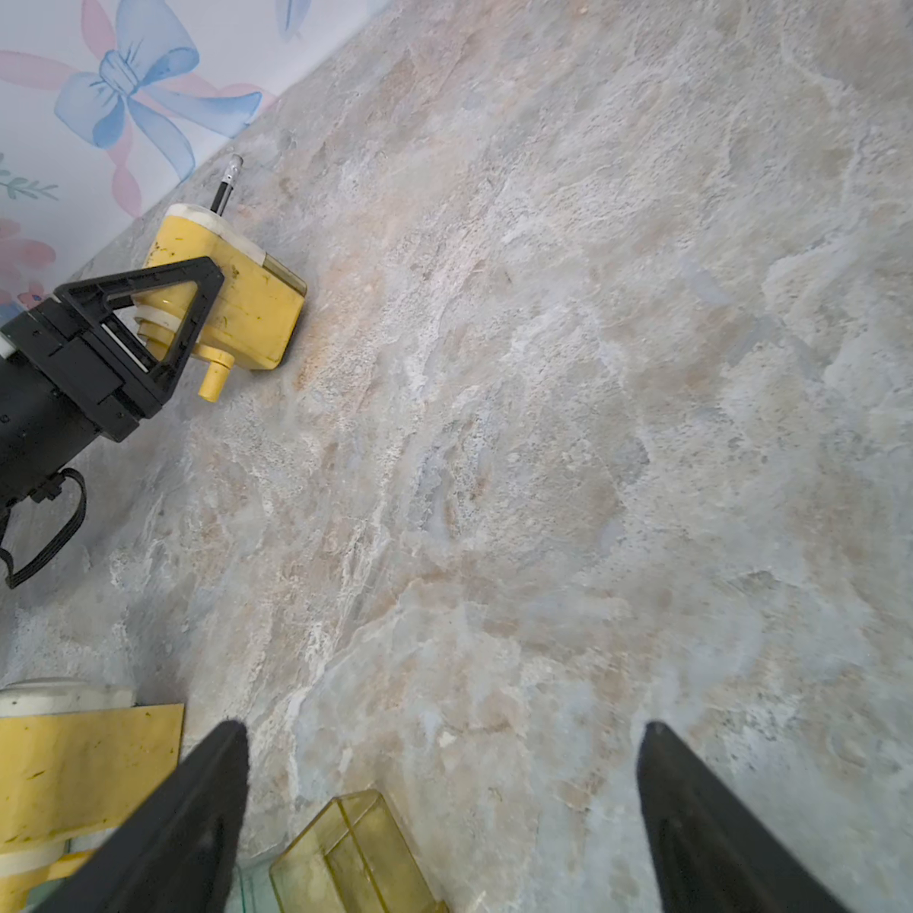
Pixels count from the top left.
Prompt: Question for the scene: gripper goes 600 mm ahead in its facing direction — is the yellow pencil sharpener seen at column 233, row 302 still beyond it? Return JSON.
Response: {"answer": false}

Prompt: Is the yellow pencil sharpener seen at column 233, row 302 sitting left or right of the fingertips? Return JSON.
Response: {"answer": "left"}

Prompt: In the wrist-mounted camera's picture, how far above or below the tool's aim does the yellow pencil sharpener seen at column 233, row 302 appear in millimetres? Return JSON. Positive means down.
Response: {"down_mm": -28}

